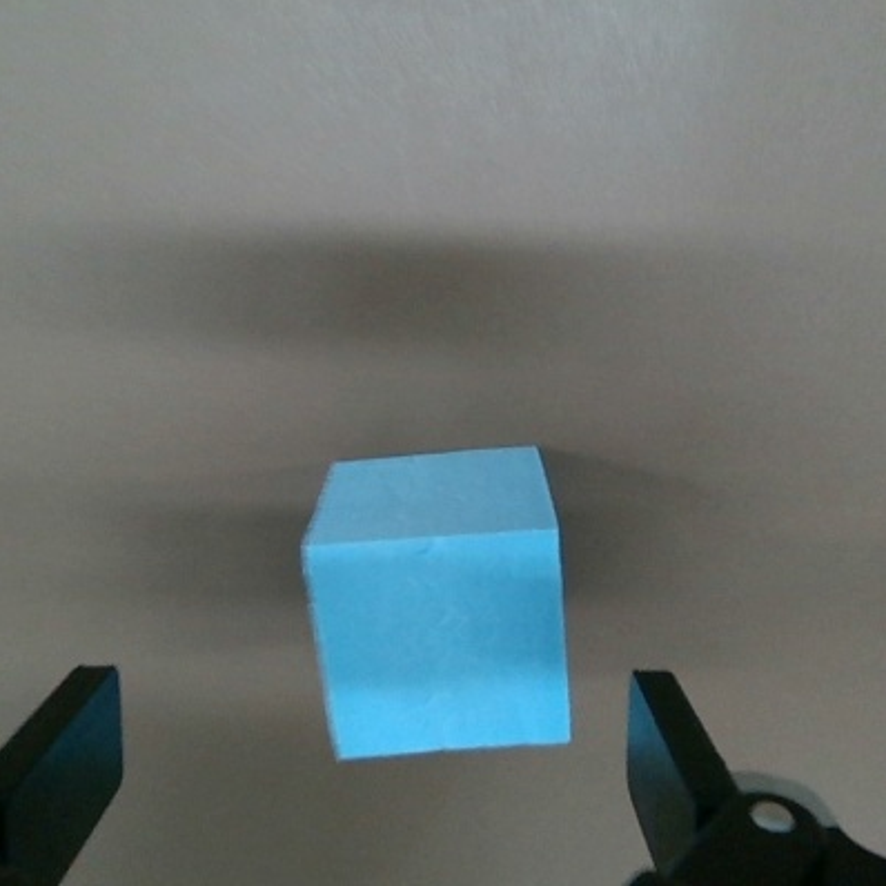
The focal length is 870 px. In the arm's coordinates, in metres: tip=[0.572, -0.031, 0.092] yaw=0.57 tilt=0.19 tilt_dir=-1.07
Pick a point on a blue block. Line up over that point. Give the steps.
Blue block: pixel (428, 550)
Where the gripper would land: (387, 602)
Gap right in the picture: about 0.009 m
Gap up in the picture: about 0.013 m
Picture right, in the arm's axes = (cos(yaw), sin(yaw)) = (cos(0.57), sin(0.57)) = (0.842, 0.540)
Picture up, in the arm's axes = (-sin(yaw), cos(yaw)) = (-0.540, 0.842)
Move = gap right * picture right + gap up * picture up = 0.009 * (0.842, 0.540) + 0.013 * (-0.540, 0.842) = (0.001, 0.016) m
Target = tip + move = (0.572, -0.031) + (0.001, 0.016) = (0.573, -0.015) m
Length of the move = sqrt(0.001^2 + 0.016^2) = 0.016 m
Lined up to begin with (within 0.02 m)? 0.016 < 0.02, so yes
